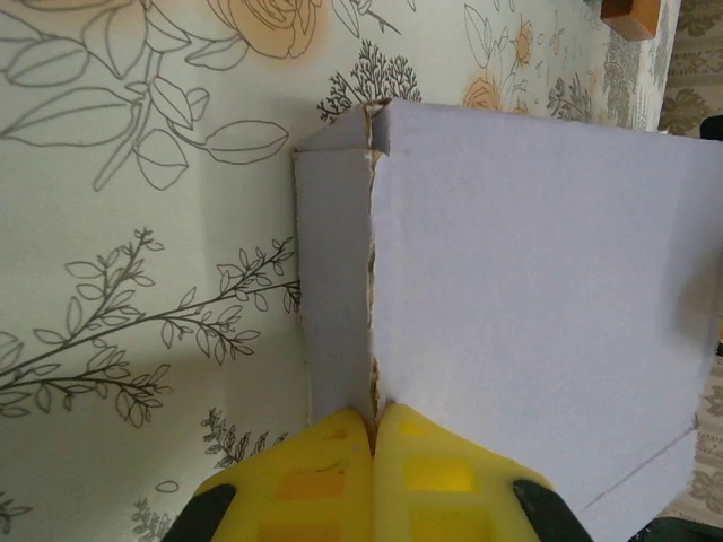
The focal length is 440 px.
> Compute the lateral displacement of the paper box at pixel (511, 273) from the center of the fingertips. In cm, please.
3.3 cm right.
> How much more must the gripper move forward for its fingers to be level with the paper box at pixel (511, 273)? In cm, please.
2.7 cm.
> Estimate the vertical offset, in the end effector's frame, from the end-effector axis to the paper box at pixel (511, 273). In cm, please.
2.5 cm up.
